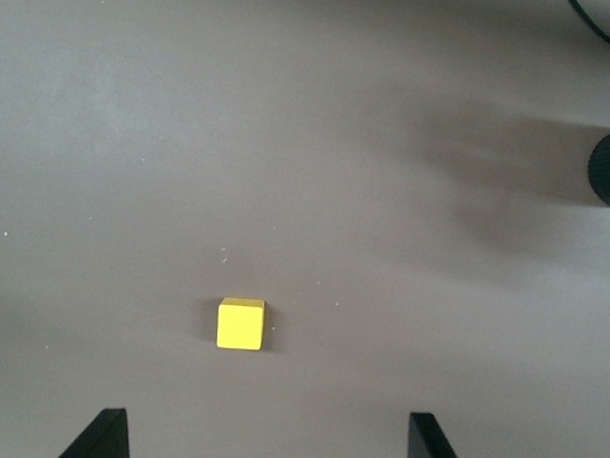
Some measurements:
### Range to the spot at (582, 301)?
Somewhere near 589 mm.

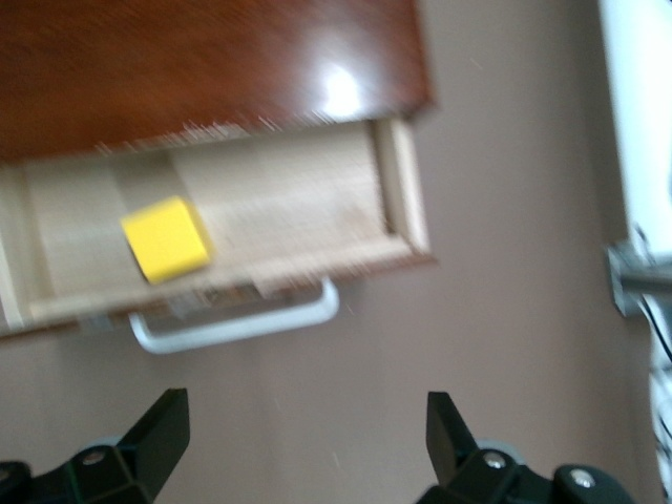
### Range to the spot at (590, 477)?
Somewhere near 95 mm.

